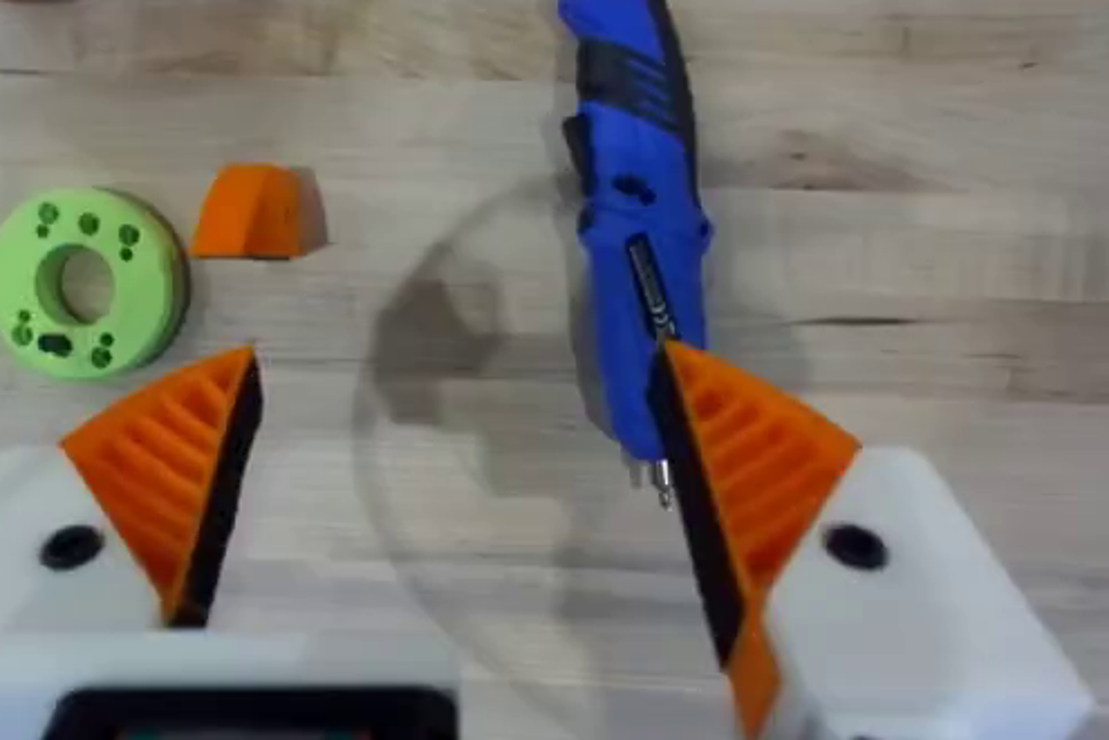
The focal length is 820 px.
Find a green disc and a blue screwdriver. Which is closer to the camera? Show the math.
Green disc: pixel (66, 220), depth ≈ 37.0 cm
Blue screwdriver: pixel (644, 227), depth ≈ 33.4 cm
Depths: 33.4 < 37.0
Closer to the camera: blue screwdriver
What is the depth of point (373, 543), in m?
0.394
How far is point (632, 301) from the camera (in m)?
0.337
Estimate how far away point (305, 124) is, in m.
0.381
